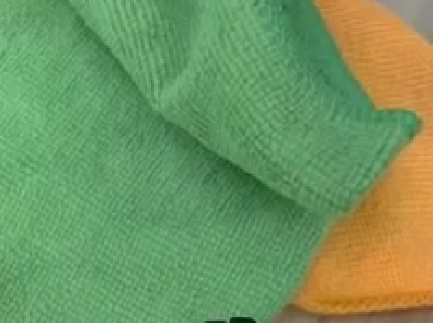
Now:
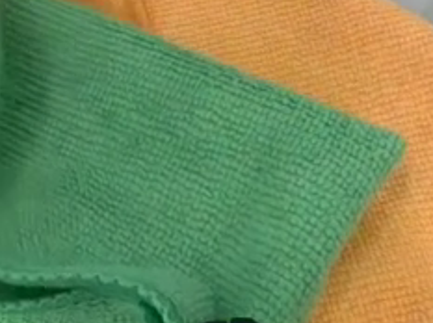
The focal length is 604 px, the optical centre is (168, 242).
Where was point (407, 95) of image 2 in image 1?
[397, 92]
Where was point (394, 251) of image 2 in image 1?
[376, 218]
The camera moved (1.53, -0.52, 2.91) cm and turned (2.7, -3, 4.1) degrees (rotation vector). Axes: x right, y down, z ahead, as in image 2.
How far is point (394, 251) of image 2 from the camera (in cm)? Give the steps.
Match in image 1: (376, 218)
Lens distortion: small
With the camera's turn undone = (376, 218) rotated by (-2.7, 3, -4.1) degrees = (410, 230)
Shift in y = 230 - 251 = -21 px
Pixels from centre = 230 - 242 = -12 px
Depth = (focal length · move down - pixels from centre · move ahead) / shift = (604 · (-0.52) - (-12) · 2.91) / (-21) = (-314.08 - (-34.92)) / (-21) = -279.16 / (-21) = 13.3 cm
